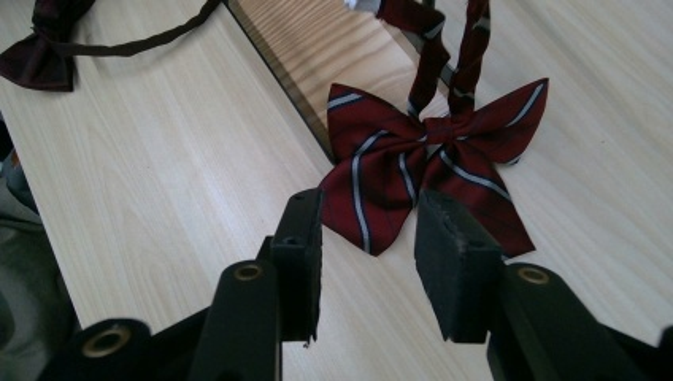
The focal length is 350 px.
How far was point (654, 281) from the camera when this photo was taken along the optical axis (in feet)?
0.691

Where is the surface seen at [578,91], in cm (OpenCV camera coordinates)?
(16.8, -6.8, 23.7)

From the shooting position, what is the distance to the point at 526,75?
24.4 cm

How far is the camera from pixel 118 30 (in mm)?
307

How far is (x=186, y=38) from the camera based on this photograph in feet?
0.964

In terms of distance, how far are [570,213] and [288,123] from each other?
206 mm

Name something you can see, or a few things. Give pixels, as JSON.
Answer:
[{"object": "striped bow tie", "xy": [429, 169]}]

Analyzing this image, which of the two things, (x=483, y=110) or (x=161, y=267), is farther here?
(x=161, y=267)

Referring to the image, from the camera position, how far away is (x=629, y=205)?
0.220 m

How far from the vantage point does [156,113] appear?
285mm

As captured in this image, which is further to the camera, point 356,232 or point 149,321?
point 149,321

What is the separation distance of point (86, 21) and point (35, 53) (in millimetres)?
52

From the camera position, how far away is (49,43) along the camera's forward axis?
0.275 meters

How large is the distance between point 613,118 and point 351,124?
0.179m

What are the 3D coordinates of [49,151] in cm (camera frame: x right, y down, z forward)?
(-24.7, -3.3, 29.5)

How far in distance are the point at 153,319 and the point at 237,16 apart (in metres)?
0.245

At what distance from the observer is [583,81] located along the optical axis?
237 mm

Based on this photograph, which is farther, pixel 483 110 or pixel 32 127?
pixel 32 127
